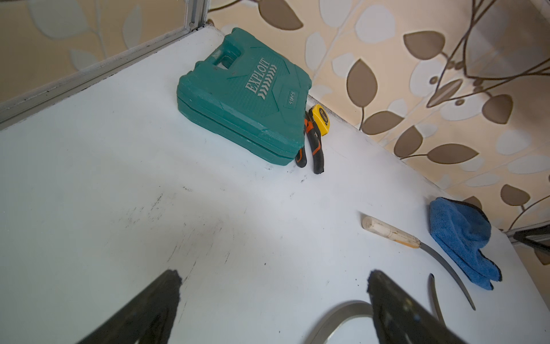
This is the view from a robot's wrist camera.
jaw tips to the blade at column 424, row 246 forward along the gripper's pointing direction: 22.7 cm
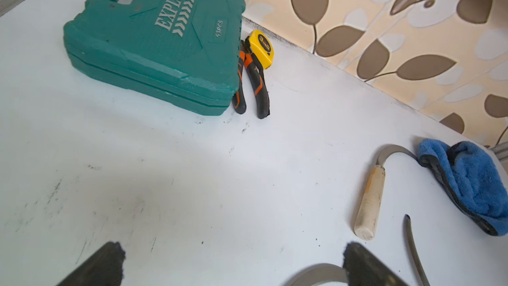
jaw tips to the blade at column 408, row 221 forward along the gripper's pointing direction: 19.3 cm
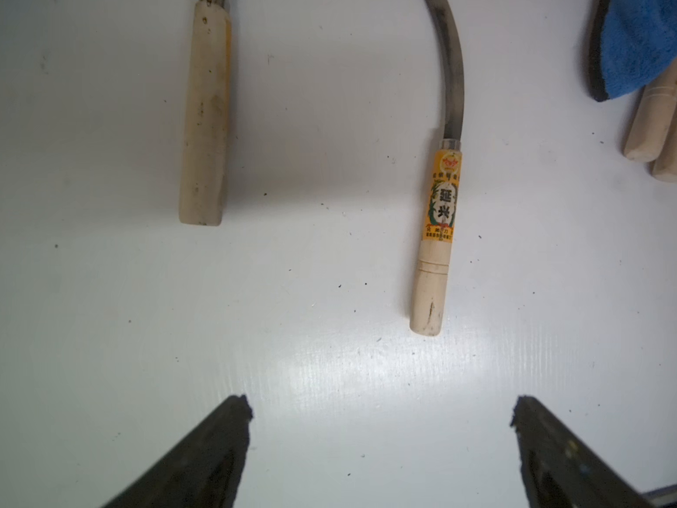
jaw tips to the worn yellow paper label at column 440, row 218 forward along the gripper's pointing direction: 13.5 cm
